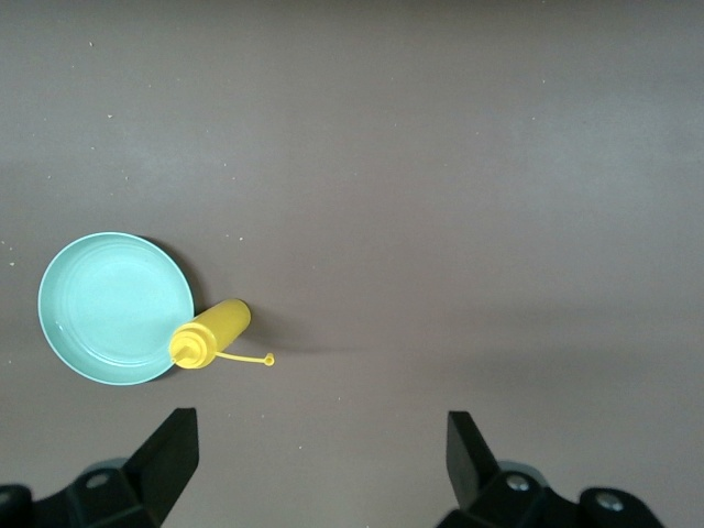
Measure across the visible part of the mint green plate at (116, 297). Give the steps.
Physical span ≈ 19.7 cm
Edge pixels: (83, 374), (143, 239)
Span in the image = √((143 - 83)² + (374 - 239)²) = 148 px
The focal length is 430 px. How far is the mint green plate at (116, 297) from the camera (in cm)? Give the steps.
Depth = focal length × physical span / span in the image = 430 × 19.7 / 148 = 57.2 cm
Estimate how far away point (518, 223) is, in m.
0.541
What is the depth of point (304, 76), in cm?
52.4
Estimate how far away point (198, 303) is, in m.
0.557
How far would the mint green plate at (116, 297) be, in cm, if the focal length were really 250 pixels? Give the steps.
Depth = focal length × physical span / span in the image = 250 × 19.7 / 148 = 33.3 cm
